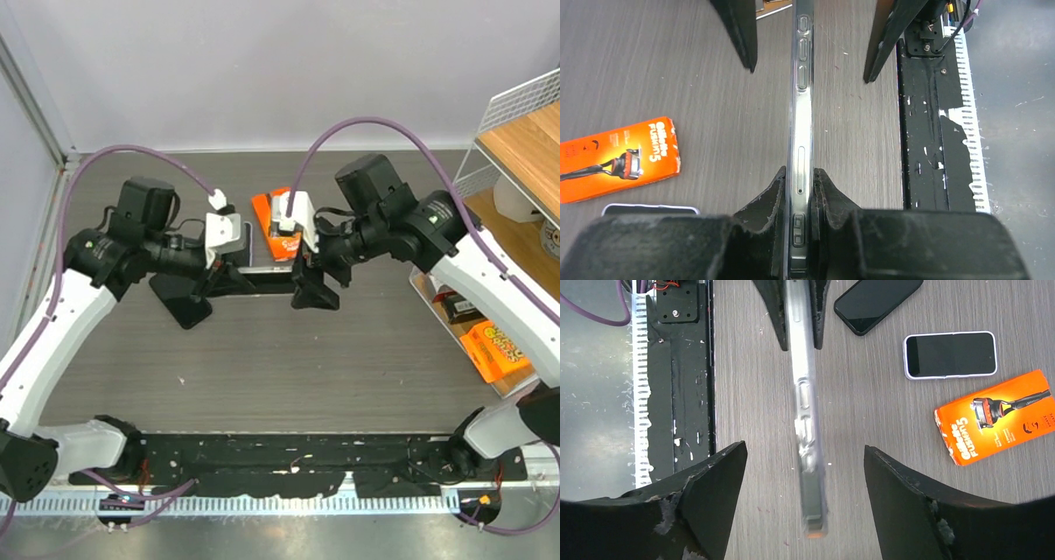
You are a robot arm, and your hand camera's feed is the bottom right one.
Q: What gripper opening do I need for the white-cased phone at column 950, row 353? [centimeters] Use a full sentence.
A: The real width of the white-cased phone at column 950, row 353 is roughly 7.7 centimeters.
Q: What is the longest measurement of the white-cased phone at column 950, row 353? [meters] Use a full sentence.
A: The real-world length of the white-cased phone at column 950, row 353 comes to approximately 0.156 meters.
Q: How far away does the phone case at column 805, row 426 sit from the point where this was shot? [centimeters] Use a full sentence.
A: The estimated depth of the phone case at column 805, row 426 from the camera is 11.0 centimeters.
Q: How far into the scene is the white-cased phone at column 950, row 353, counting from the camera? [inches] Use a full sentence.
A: Seen from the camera, the white-cased phone at column 950, row 353 lies at a depth of 16.5 inches.
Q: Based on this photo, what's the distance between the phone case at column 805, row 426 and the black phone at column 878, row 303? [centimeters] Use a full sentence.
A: The direct distance between the phone case at column 805, row 426 and the black phone at column 878, row 303 works out to 38.9 centimeters.
